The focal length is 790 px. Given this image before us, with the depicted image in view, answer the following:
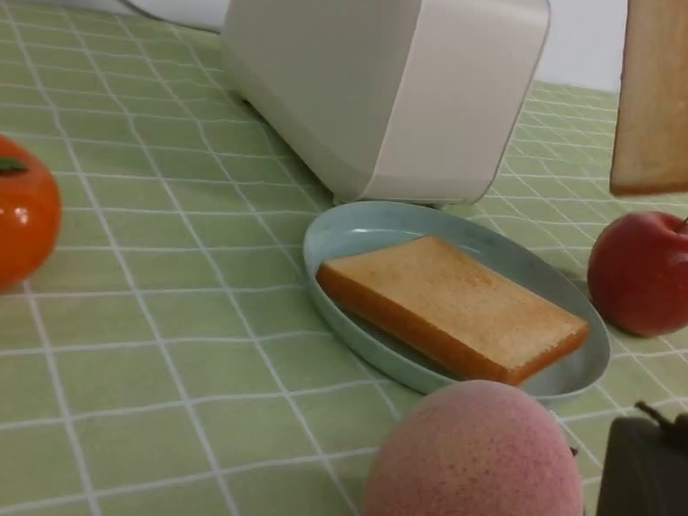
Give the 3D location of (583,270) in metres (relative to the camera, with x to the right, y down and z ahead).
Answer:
(0.180, 0.009, 0.593)

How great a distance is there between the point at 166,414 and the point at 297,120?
0.28 m

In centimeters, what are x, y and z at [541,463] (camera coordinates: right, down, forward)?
(5.5, 5.7, 22.0)

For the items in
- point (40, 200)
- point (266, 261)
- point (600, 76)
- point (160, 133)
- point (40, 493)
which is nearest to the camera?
point (40, 493)

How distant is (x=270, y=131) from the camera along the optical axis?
0.63 m

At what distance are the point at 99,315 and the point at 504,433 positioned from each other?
8.70 inches

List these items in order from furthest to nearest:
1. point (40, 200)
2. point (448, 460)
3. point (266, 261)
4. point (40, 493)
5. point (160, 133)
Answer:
point (160, 133) > point (266, 261) > point (40, 200) > point (40, 493) > point (448, 460)

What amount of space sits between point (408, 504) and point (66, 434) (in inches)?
6.06

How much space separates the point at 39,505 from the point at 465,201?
14.29 inches

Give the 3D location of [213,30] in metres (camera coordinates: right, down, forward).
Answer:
(-0.131, -0.229, 0.807)

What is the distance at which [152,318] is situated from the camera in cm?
38.4

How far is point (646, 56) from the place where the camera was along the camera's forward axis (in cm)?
33.8

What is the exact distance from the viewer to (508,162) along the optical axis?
2.478 feet

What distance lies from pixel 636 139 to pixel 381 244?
0.21 meters

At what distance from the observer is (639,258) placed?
1.626 ft

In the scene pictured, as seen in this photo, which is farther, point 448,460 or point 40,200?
point 40,200

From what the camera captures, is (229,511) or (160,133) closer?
(229,511)

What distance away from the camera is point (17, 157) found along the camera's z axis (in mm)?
363

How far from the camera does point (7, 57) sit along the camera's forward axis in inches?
23.45

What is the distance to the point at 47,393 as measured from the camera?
321 millimetres

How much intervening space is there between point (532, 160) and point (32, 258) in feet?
1.81

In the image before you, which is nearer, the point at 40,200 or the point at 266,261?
the point at 40,200

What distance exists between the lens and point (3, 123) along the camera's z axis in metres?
0.50
